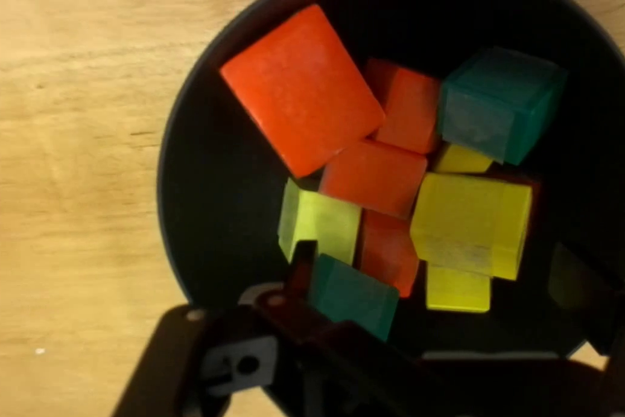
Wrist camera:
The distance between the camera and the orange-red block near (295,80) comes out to 15 cm.
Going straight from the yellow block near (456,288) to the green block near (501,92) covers 8 cm.
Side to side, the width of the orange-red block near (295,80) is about 4 cm.
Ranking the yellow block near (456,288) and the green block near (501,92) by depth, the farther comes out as the yellow block.
